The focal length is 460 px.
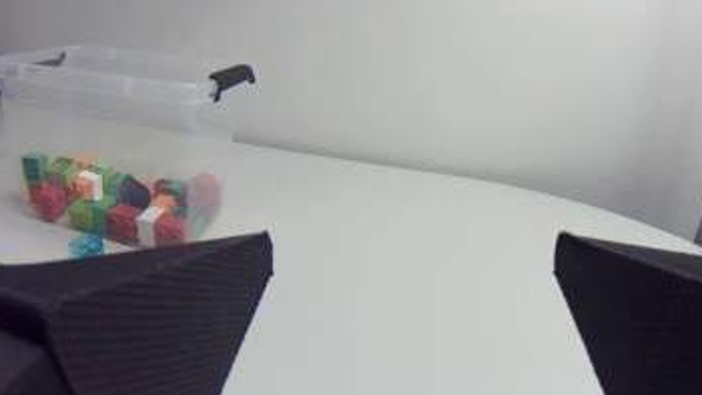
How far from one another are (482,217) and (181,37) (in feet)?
2.04

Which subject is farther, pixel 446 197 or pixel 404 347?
pixel 446 197

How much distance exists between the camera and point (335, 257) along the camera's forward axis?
0.49m

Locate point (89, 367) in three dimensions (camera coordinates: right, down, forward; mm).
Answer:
(-35, 23, 50)

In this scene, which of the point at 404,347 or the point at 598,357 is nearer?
the point at 598,357

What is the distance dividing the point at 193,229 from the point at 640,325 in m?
0.44

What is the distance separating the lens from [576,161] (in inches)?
30.70

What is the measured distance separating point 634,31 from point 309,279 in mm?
705

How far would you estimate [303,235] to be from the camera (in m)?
0.53

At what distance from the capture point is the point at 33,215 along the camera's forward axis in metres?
0.44

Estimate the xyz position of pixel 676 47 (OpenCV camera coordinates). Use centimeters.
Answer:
(61.3, -26.9, 66.8)

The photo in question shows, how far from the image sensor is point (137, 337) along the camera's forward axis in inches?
2.36

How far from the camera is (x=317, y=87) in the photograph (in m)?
0.79

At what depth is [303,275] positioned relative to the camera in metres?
0.45

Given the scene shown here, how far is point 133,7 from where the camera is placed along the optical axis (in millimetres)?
768

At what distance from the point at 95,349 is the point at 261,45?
78.2 centimetres

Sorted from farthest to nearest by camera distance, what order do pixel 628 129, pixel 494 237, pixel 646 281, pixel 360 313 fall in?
pixel 628 129 → pixel 494 237 → pixel 360 313 → pixel 646 281

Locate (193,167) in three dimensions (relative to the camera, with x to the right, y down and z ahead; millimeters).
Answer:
(-147, -24, 409)

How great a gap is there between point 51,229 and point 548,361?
0.52 metres

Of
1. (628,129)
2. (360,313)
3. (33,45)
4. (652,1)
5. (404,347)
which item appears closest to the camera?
(404,347)

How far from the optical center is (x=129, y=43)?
797 millimetres

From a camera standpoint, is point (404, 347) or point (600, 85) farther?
point (600, 85)

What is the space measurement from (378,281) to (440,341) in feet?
0.34
